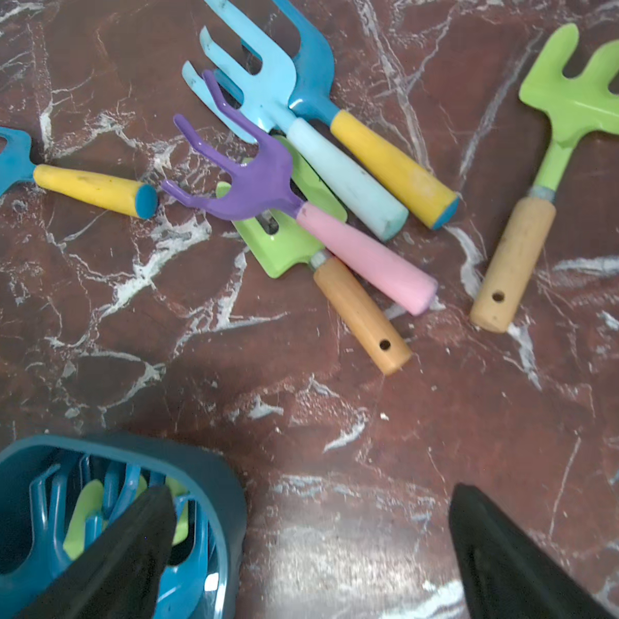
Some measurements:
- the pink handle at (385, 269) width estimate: 2.3 centimetres
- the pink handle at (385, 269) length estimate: 10.2 centimetres
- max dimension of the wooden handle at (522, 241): 8.3 centimetres
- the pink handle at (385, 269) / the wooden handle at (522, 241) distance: 8.4 centimetres
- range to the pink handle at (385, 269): 22.4 centimetres
